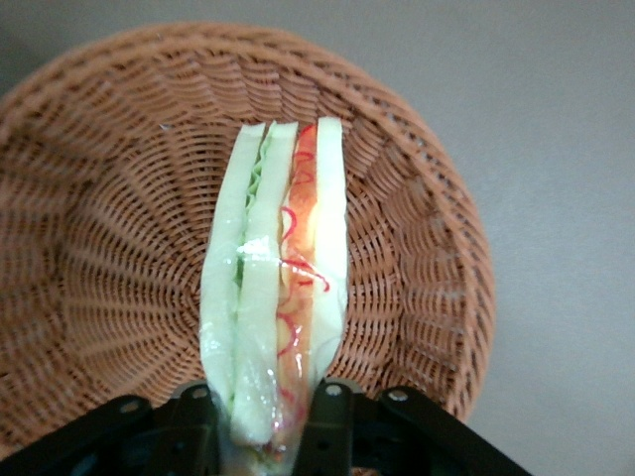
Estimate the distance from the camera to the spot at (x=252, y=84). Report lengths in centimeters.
The spot at (x=252, y=84) is at a depth of 19.4 cm.
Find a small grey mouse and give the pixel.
This photo doesn't show any small grey mouse.
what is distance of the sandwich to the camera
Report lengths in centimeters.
In camera coordinates, the sandwich has a depth of 12.4 cm.
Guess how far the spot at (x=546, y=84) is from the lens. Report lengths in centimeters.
Looking through the camera, the spot at (x=546, y=84) is about 23.1 cm away.
